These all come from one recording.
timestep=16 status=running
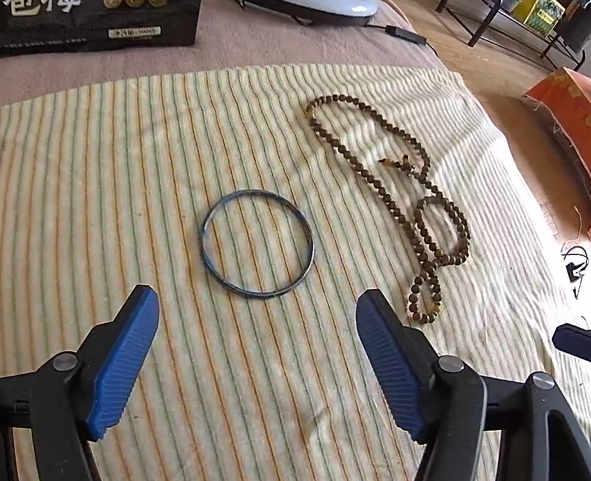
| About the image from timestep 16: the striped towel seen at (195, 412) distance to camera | 15.7 cm |
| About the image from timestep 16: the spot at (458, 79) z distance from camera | 39.7 cm |
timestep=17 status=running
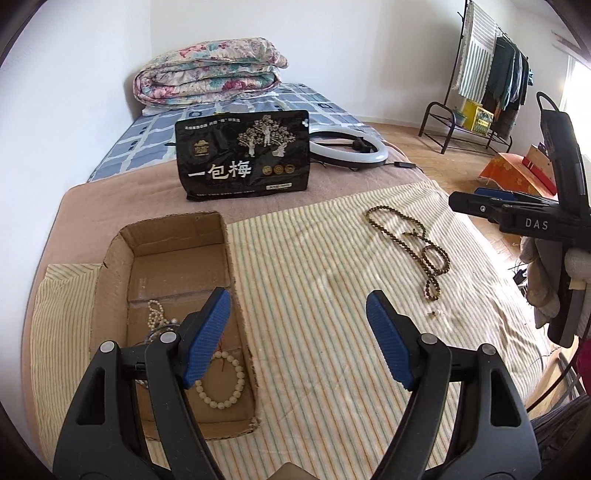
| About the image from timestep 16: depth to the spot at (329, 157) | 25.7 cm |
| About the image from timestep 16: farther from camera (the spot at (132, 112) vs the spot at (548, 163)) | the spot at (548, 163) |
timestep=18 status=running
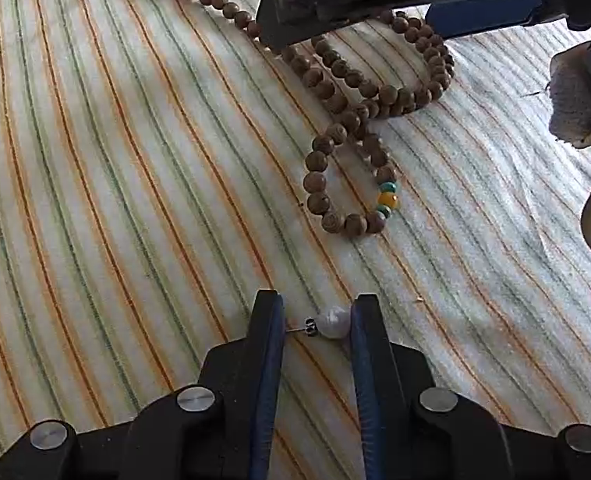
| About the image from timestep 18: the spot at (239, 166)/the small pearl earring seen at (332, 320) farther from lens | the spot at (239, 166) |
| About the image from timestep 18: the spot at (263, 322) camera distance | 10.4 cm |
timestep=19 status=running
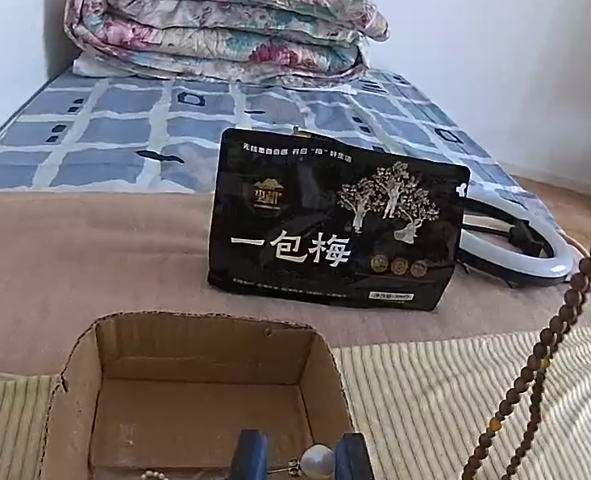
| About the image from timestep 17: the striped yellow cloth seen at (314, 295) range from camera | 28.1 cm |
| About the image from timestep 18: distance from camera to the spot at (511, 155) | 16.6 cm |
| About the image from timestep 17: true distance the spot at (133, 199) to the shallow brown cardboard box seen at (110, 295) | 25.7 cm |
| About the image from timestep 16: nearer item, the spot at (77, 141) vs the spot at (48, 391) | the spot at (48, 391) |
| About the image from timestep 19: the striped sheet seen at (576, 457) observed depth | 35.4 cm |
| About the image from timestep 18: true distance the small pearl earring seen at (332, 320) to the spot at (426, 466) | 5.5 cm |
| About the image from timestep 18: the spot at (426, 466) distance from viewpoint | 7.0 cm |
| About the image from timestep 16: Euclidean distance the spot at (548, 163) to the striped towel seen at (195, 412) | 150.7 cm |
